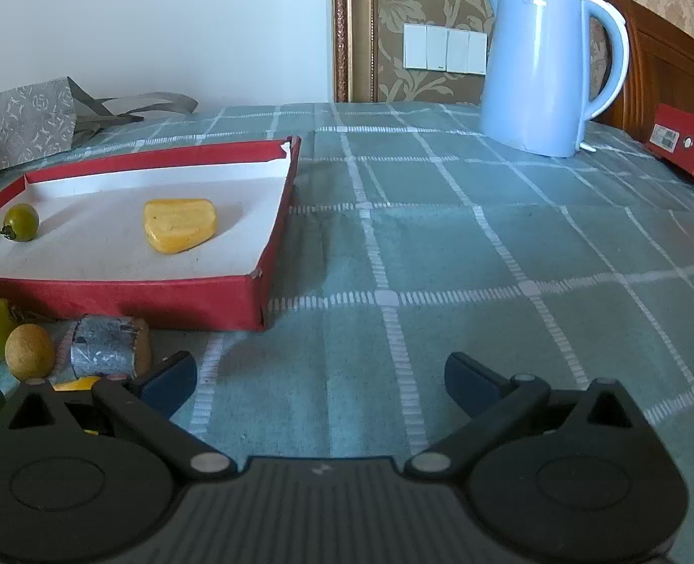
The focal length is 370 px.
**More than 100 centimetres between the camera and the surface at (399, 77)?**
no

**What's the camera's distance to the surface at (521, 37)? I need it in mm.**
369 millimetres or so.

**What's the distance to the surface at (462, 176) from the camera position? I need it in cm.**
34.9 centimetres, roughly.

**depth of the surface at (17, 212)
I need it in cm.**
Depth: 22.3 centimetres.

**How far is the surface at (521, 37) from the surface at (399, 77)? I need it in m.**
The distance is about 0.311 metres.

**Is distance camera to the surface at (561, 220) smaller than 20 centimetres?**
no

